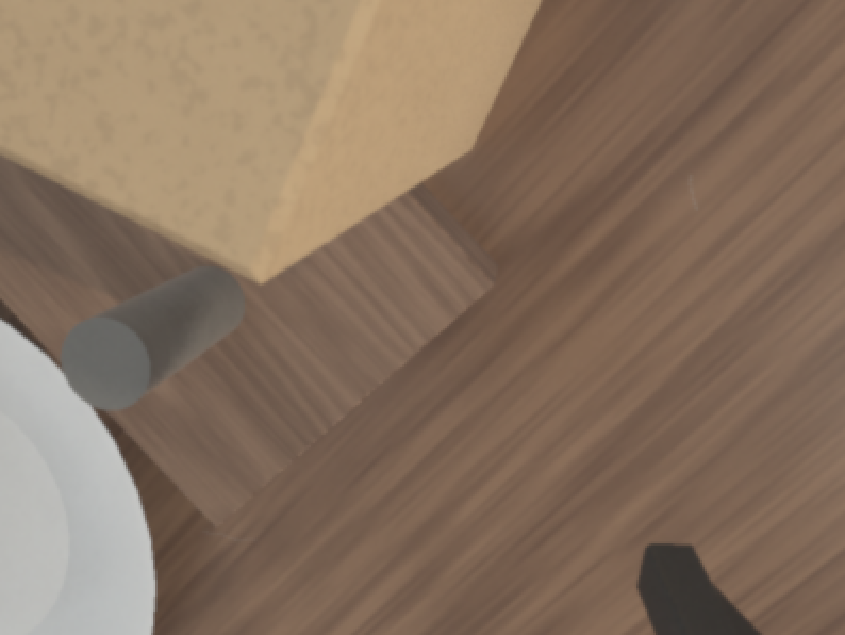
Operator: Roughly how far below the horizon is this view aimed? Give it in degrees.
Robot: 73 degrees
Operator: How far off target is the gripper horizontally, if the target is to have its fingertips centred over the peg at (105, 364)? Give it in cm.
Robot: 5 centimeters
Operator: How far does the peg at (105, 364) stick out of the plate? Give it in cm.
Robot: 5 centimeters
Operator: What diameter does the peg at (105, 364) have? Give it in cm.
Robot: 2 centimeters
